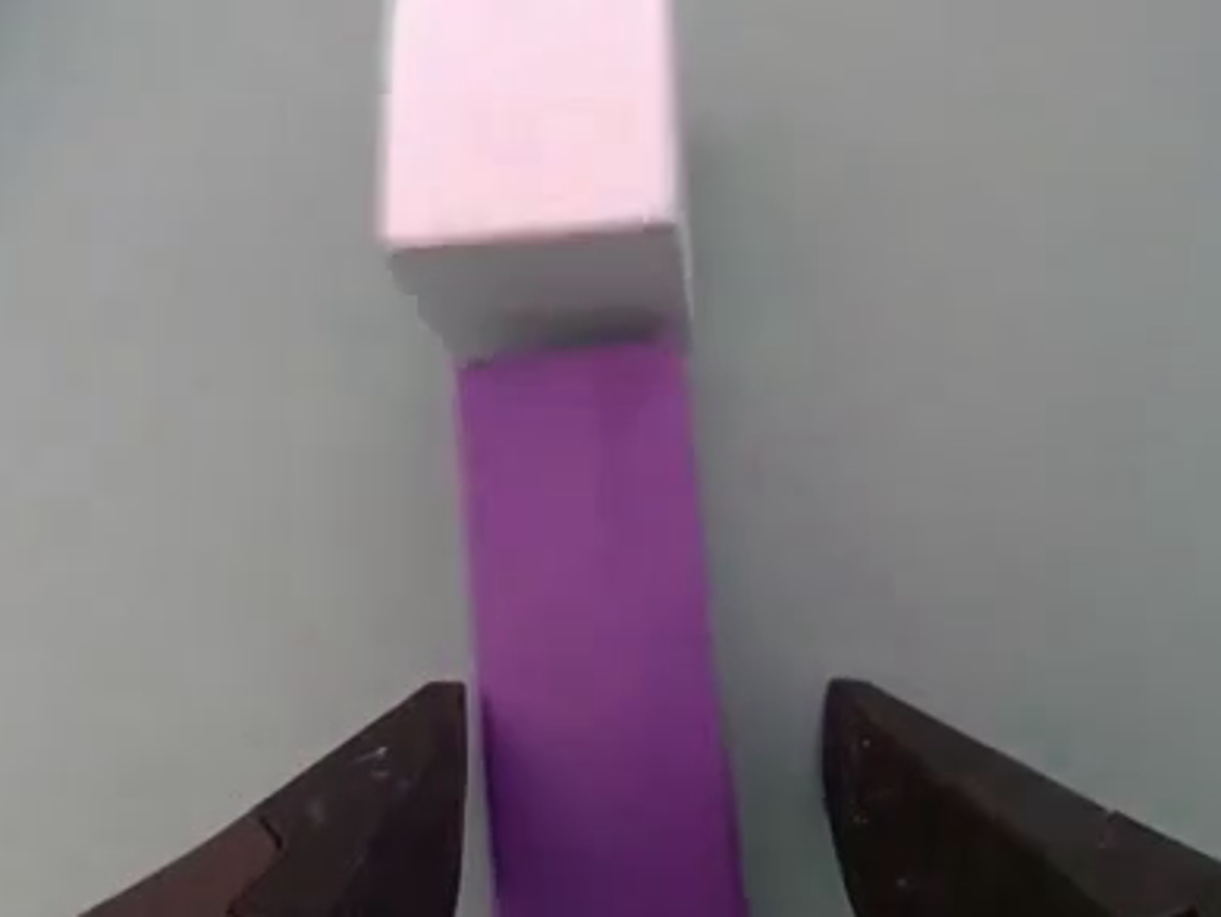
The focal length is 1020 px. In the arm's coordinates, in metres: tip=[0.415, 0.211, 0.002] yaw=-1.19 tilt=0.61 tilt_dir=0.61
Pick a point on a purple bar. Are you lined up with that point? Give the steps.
Purple bar: pixel (607, 780)
Where the gripper would land if lowered vertically: (645, 745)
Error right in the image ≈ -0.003 m
Error up in the image ≈ -0.004 m
Image right, in the arm's axes = (cos(yaw), sin(yaw)) = (cos(-1.19), sin(-1.19)) = (0.372, -0.928)
Image up, in the arm's axes = (-sin(yaw), cos(yaw)) = (0.928, 0.372)
Move = error right * image right + error up * image up = -0.003 * (0.372, -0.928) + (-0.004) * (0.928, 0.372) = (-0.005, 0.001) m
Goal = tip + move = (0.415, 0.211) + (-0.005, 0.001) = (0.410, 0.212) m
Length of the move = sqrt((-0.005)^2 + 0.001^2) = 0.005 m
Lined up (within 0.02 m)? 0.005 < 0.02, so yes
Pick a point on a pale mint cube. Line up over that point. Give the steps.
Pale mint cube: pixel (528, 152)
Where the gripper would land if lowered vertically: (645, 745)
Error right in the image ≈ -0.007 m
Error up in the image ≈ 0.050 m
Image right, in the arm's axes = (cos(yaw), sin(yaw)) = (cos(-1.19), sin(-1.19)) = (0.372, -0.928)
Image up, in the arm's axes = (-sin(yaw), cos(yaw)) = (0.928, 0.372)
Move = error right * image right + error up * image up = -0.007 * (0.372, -0.928) + 0.050 * (0.928, 0.372) = (0.044, 0.025) m
Goal = tip + move = (0.415, 0.211) + (0.044, 0.025) = (0.459, 0.236) m
Length of the move = sqrt(0.044^2 + 0.025^2) = 0.051 m
Lined up to begin with (within 0.02 m)? 0.051 >= 0.02, so no
